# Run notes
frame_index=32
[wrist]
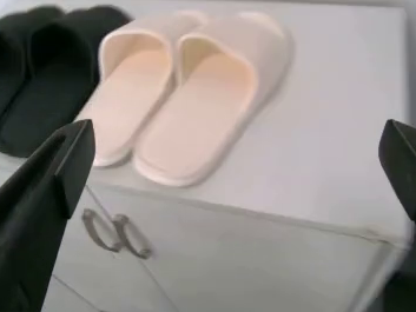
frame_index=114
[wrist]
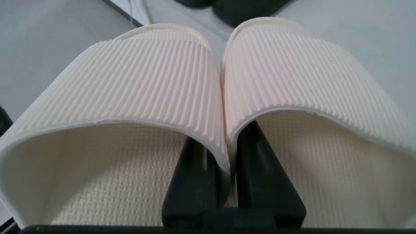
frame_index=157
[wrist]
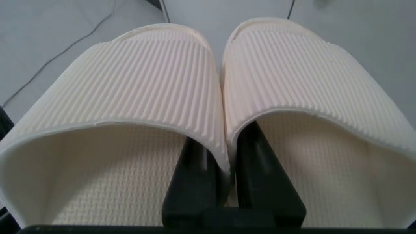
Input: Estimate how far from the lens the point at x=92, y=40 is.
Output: Somewhere near 36.1 in.
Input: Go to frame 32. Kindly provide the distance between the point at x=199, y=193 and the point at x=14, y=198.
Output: Approximately 10.7 in.
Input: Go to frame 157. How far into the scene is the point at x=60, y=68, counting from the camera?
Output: Close to 35.4 in.
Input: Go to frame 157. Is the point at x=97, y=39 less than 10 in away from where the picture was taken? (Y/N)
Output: N
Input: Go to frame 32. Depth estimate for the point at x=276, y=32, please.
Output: 16.1 in, roughly.
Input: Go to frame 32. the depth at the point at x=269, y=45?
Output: It's about 15.4 in away.
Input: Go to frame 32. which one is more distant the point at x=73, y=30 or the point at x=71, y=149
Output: The point at x=73, y=30 is the more distant one.
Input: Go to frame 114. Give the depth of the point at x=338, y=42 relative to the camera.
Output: 11.7 in, roughly.
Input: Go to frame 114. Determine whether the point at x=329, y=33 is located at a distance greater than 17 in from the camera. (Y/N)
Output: N
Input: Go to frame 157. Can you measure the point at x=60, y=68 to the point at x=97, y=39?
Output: Somewhere around 7.9 in.
